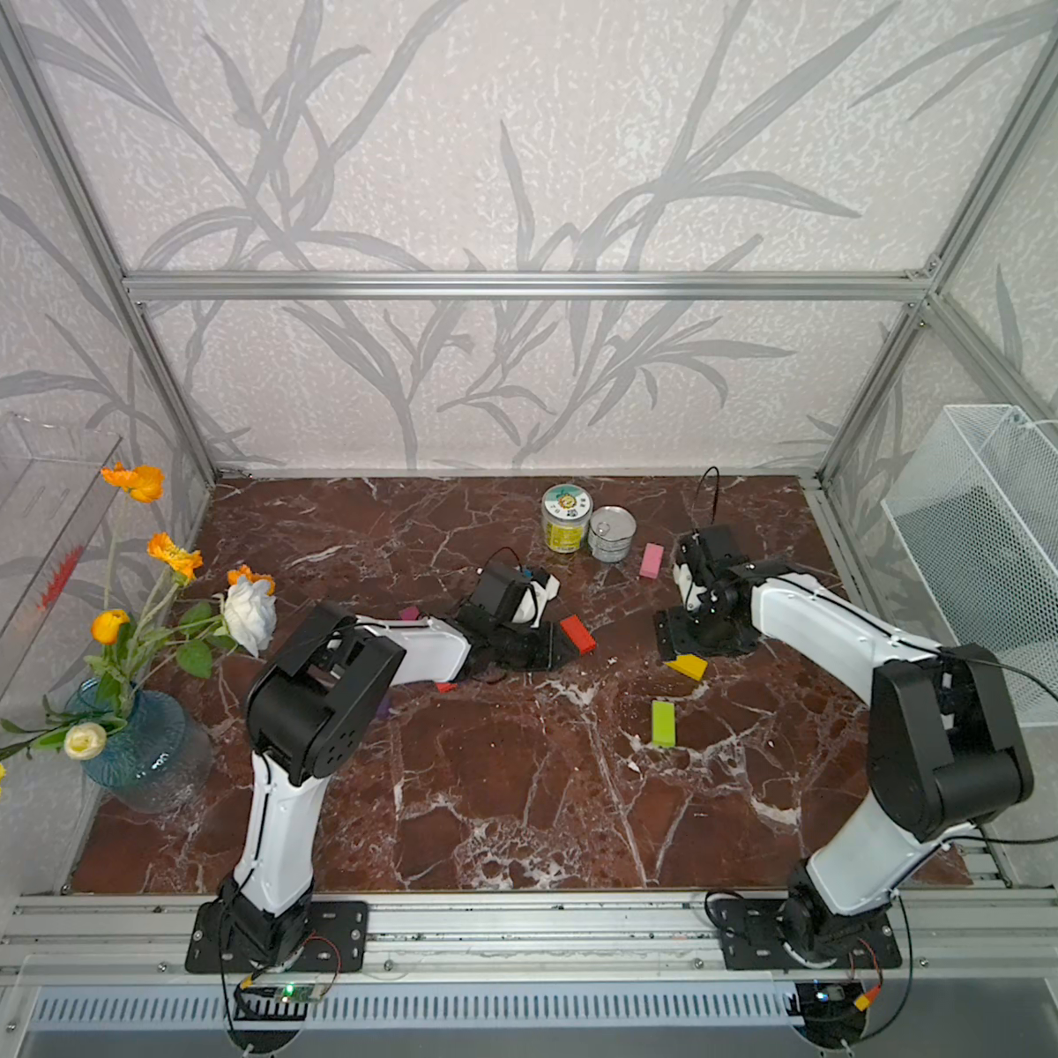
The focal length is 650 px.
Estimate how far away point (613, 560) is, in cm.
109.6
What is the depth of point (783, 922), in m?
0.742
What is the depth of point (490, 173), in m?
0.865
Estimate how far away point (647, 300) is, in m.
1.016
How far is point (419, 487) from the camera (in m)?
1.215
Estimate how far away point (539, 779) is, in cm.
87.1
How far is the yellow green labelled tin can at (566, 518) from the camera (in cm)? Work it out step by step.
Edge pixels: (566, 480), (566, 555)
Real size ≈ 12.6 cm
Apparent size = 555 − 480 = 75 px
Depth = focal length × real size ÷ apparent size = 650 × 12.6 ÷ 75 = 109.2 cm
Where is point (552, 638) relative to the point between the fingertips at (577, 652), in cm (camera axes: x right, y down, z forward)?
-4.5, -3.6, -9.2
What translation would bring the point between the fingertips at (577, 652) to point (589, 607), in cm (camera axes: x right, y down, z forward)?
3.2, -5.5, 9.1
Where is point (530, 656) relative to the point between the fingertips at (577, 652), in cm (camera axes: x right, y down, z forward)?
-7.4, -1.2, -8.7
